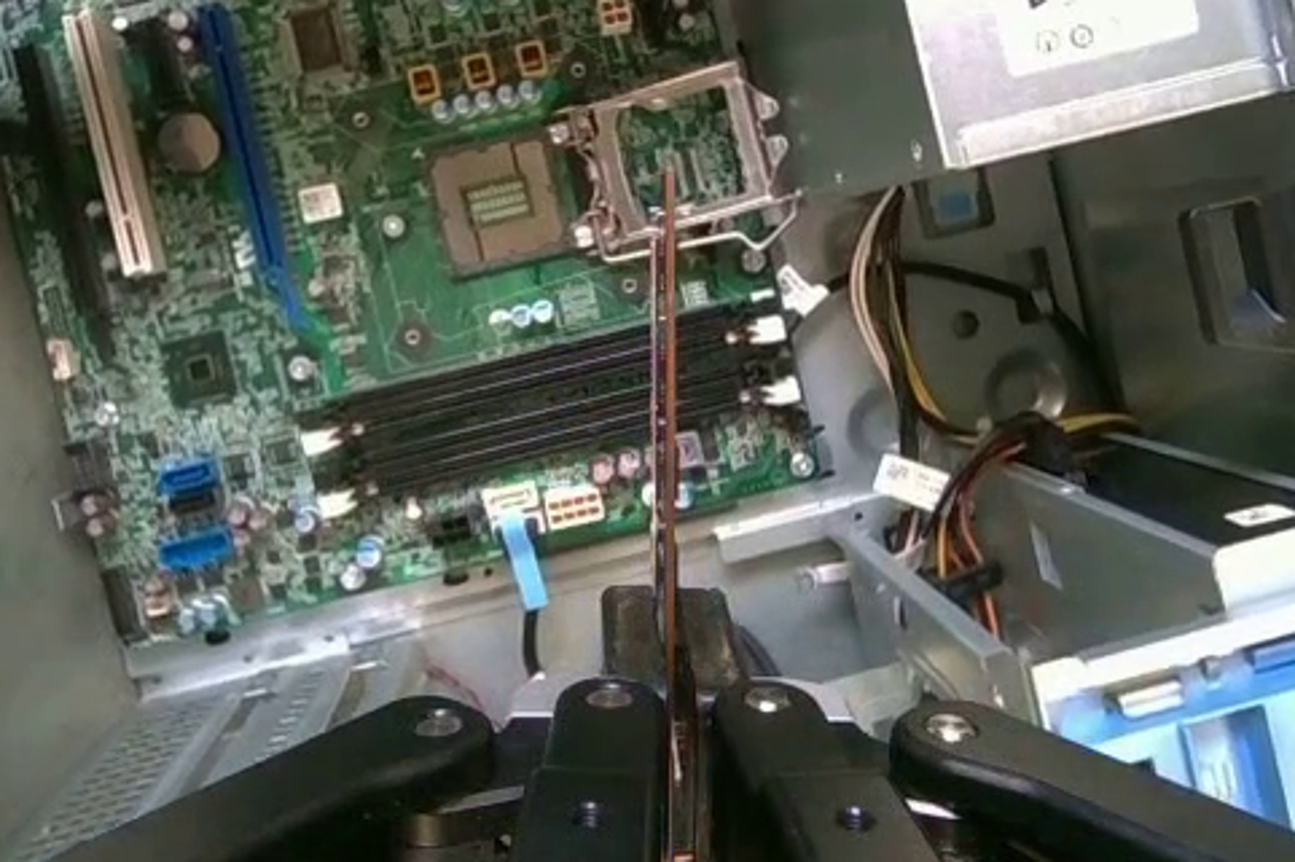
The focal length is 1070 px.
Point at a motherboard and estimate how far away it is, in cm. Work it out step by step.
Position in the image: (334, 149)
Opposite edges: (36, 295), (782, 150)
Size in the image = sqrt((782 - 36)^2 + (295 - 150)^2) = 760 px
True size: about 24.9 cm
Distance = focal length * true size / size in the image = 1070 * 24.9 / 760 = 35.1 cm
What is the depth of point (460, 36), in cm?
35.5
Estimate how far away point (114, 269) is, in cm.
34.2
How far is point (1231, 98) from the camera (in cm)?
22.4
